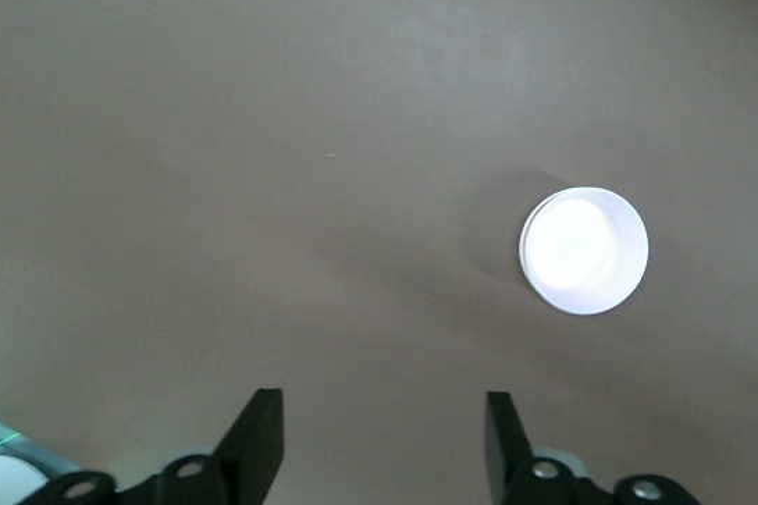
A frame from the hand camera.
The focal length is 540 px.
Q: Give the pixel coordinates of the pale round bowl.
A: (583, 251)
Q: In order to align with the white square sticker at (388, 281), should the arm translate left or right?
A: I don't see the white square sticker anywhere in the frame.
